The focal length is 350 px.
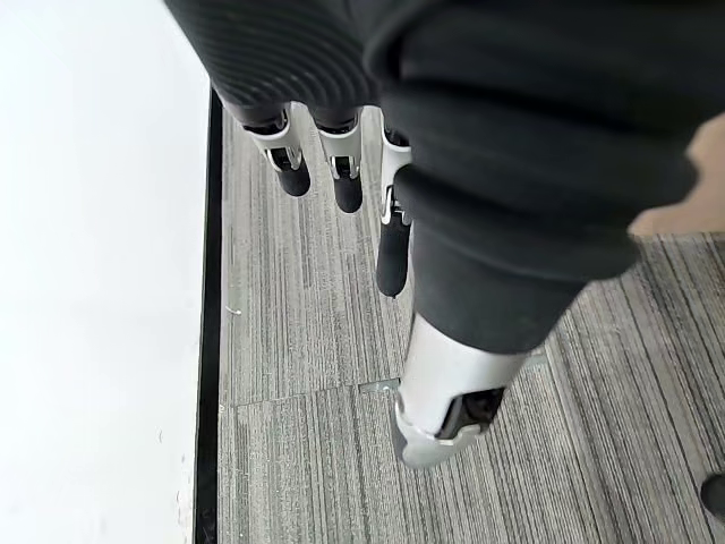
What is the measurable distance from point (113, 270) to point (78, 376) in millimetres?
183

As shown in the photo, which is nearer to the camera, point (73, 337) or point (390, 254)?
point (390, 254)

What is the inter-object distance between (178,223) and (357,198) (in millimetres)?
690

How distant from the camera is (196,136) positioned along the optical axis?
2.860 ft

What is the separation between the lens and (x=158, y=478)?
0.580 meters

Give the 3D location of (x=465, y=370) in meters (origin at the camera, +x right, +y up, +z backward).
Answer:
(0.019, -0.016, -0.072)

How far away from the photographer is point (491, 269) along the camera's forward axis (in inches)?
2.26

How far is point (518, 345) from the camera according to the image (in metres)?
0.066

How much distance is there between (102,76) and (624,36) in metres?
0.930

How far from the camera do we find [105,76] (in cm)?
69.1

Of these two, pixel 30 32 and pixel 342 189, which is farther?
pixel 30 32

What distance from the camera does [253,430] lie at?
659 mm

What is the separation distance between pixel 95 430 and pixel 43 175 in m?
0.400

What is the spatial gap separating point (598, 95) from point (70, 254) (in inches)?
28.20

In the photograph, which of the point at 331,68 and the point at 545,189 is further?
the point at 331,68

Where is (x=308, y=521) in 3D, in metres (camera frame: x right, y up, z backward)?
(-0.100, -0.369, -0.568)

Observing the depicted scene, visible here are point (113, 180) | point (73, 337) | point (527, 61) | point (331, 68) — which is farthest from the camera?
point (113, 180)

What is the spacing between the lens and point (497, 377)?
0.241 ft

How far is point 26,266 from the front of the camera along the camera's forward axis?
500mm

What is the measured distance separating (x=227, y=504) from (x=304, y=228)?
0.539 m

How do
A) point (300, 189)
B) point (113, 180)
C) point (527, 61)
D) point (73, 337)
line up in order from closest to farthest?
point (527, 61), point (300, 189), point (73, 337), point (113, 180)

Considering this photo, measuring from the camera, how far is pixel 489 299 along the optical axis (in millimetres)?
61

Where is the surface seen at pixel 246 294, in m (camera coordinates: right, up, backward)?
(-0.266, -0.006, -0.756)
